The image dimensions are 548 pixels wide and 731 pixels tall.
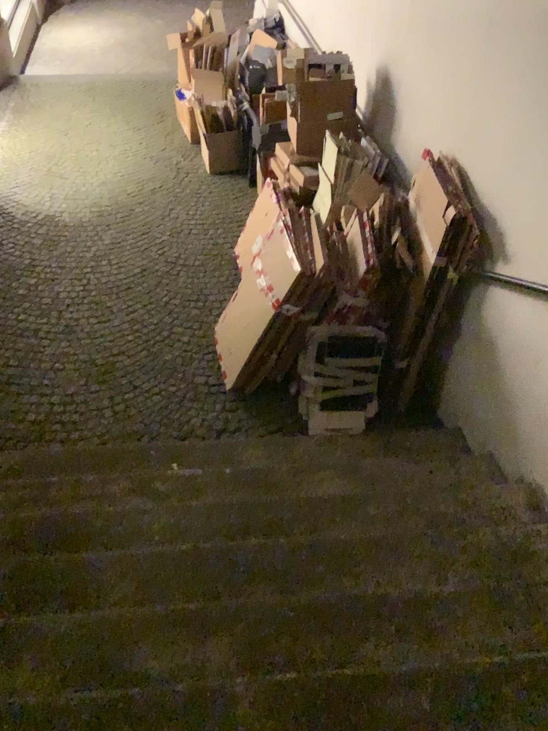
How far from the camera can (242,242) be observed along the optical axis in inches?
163

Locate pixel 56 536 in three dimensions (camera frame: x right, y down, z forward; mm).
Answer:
(-809, 637, 2658)

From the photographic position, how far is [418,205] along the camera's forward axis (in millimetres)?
3488

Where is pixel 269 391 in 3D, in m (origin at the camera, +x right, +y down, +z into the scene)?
(-0.03, 0.15, 4.08)

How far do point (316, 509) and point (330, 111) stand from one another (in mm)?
2705

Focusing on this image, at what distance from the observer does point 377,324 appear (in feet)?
12.4

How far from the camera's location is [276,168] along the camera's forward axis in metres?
4.94

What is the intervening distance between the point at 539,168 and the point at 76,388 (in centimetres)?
261

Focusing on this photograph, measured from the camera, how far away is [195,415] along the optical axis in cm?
389

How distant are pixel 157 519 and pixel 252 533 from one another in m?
0.39

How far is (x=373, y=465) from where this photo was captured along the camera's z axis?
3.27 m

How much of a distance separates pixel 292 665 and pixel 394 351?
6.95 feet

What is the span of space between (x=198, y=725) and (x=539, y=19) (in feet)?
8.49

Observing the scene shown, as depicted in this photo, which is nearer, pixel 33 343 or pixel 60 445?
pixel 60 445

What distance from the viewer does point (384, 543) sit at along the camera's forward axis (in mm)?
2564

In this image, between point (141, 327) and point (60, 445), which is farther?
point (141, 327)

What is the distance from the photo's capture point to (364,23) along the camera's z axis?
4.57m

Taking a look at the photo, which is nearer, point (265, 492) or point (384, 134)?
point (265, 492)

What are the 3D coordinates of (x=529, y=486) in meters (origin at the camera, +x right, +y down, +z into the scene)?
(1.04, 0.49, 2.92)

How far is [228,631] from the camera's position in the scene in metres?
2.12

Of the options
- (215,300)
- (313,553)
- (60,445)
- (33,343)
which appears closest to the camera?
(313,553)

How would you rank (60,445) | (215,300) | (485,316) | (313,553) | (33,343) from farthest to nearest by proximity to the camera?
(215,300) → (33,343) → (60,445) → (485,316) → (313,553)

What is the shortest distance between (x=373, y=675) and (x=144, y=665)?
0.63 metres
